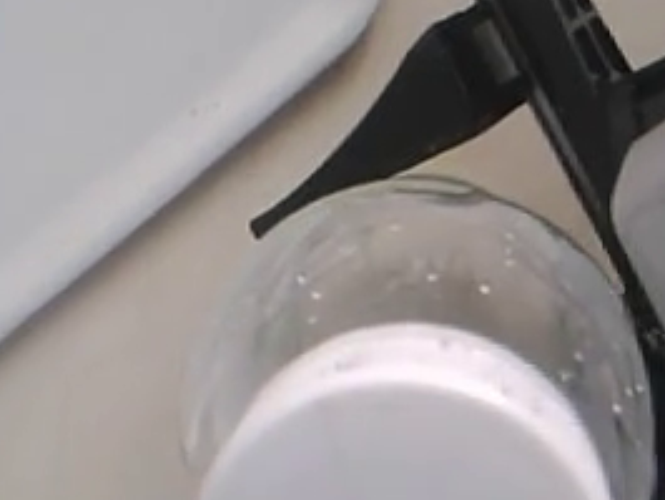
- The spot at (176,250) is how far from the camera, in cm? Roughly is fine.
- Around 35 cm.
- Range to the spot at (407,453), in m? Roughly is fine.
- Around 0.10 m.
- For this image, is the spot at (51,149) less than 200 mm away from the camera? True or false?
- False.
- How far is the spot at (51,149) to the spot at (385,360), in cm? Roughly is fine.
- Around 26 cm.
